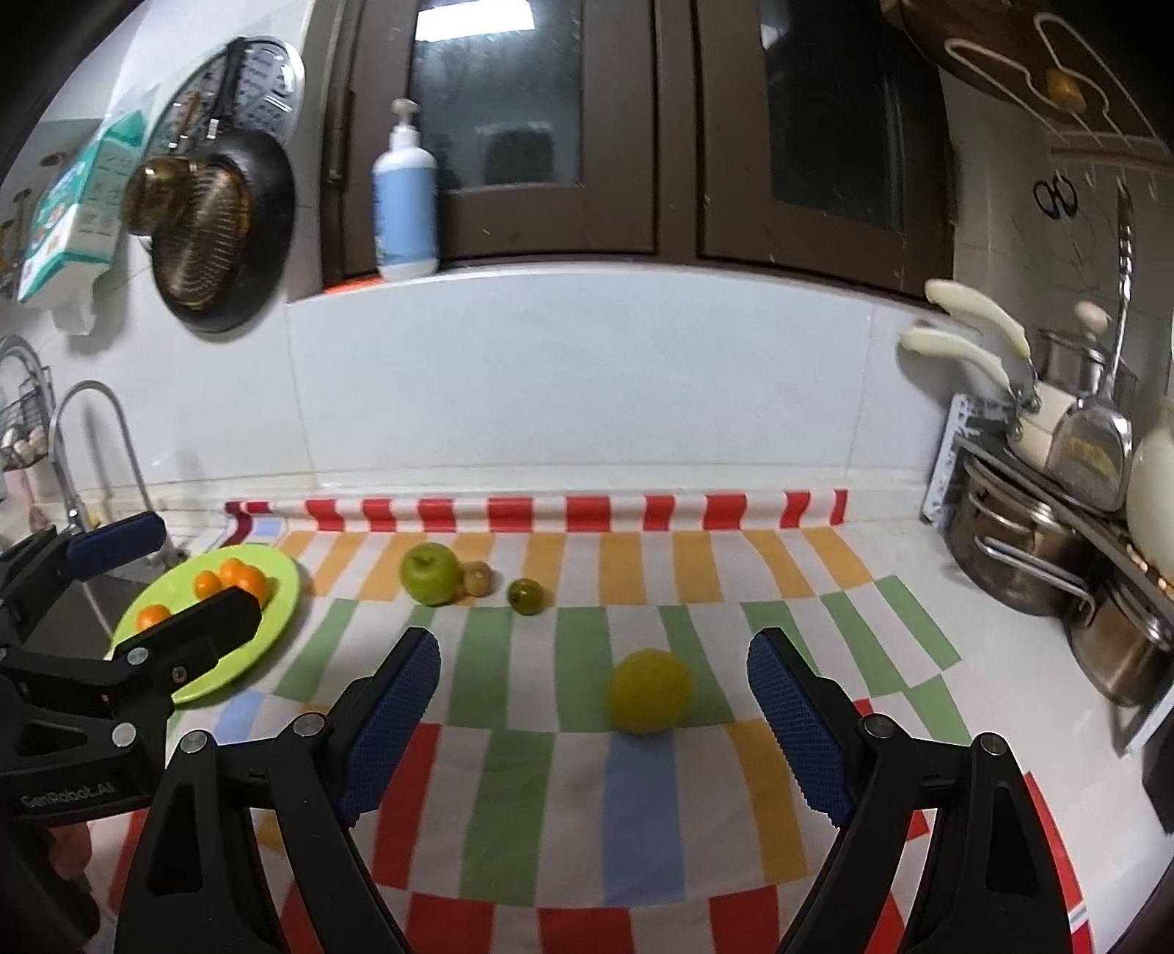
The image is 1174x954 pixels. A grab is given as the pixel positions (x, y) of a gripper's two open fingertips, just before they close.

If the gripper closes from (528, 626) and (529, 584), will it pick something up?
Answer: Yes

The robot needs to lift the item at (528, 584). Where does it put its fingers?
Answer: [[497, 592], [558, 616]]

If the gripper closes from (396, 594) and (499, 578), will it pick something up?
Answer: Yes

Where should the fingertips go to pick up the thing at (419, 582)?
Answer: [[407, 617], [467, 557]]

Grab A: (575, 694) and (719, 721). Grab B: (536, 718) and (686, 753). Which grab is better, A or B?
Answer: A

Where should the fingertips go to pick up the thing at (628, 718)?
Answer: [[590, 697], [705, 711]]

